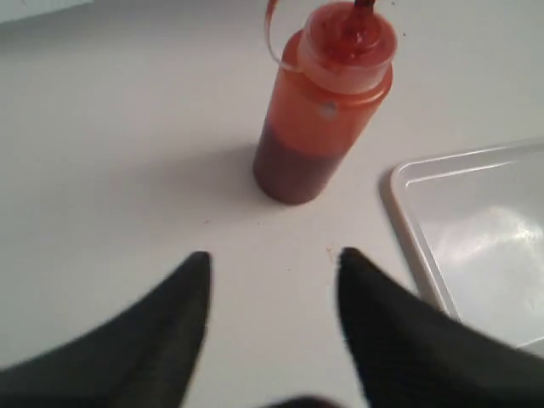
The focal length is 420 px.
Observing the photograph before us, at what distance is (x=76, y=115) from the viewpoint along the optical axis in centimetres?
37.0

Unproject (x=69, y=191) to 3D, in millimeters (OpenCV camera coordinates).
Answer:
(-161, 5, 338)

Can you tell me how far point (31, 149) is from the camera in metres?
0.348

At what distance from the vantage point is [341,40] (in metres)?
0.227

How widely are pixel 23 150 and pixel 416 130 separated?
36.6 cm

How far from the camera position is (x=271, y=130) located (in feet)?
0.956

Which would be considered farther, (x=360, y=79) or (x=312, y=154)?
(x=312, y=154)

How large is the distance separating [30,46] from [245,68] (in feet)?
0.663

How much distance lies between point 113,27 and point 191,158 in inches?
6.62

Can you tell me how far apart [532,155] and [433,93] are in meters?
0.121

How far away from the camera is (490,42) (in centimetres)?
51.8

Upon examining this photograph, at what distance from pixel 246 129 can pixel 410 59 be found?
221 millimetres

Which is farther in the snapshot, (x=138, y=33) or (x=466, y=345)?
(x=138, y=33)

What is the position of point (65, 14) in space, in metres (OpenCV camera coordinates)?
(-0.204, -0.170, 0.420)

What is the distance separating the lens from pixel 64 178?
0.342 meters

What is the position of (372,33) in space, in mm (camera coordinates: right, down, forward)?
(56, -83, 229)

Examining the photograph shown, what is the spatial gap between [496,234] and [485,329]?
0.092 m

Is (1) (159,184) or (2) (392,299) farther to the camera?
(1) (159,184)

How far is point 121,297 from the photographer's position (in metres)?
0.308

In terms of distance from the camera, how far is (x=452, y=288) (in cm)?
36.0

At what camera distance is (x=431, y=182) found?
406mm

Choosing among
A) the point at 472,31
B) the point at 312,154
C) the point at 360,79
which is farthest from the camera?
the point at 472,31

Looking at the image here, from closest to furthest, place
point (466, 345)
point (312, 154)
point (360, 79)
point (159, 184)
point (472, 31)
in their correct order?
point (466, 345), point (360, 79), point (312, 154), point (159, 184), point (472, 31)
